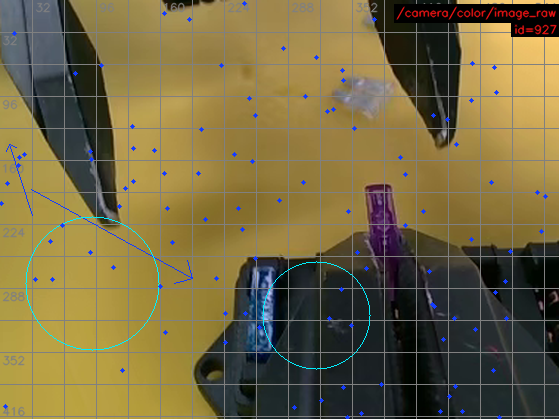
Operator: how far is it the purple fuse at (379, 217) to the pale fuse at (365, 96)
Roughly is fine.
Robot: Just about 96 mm.
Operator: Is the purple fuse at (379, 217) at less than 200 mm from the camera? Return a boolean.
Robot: true
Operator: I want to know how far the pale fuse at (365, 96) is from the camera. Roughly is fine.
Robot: Depth: 192 mm.
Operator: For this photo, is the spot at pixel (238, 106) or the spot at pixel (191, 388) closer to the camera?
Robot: The spot at pixel (191, 388), by the look of it.
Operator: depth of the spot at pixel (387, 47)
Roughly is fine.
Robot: Close to 156 mm.
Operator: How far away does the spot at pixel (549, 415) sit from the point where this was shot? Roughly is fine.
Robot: Looks like 58 mm.
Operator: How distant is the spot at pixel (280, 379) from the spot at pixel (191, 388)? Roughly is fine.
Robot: I get 72 mm.
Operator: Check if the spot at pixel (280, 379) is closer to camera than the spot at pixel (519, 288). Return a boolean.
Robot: true
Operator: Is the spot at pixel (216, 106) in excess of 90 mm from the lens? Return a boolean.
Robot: true
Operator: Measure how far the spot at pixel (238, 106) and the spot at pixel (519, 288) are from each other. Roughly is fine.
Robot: About 106 mm.
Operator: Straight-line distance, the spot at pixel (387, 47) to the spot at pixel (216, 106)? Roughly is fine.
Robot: Roughly 60 mm in a straight line.
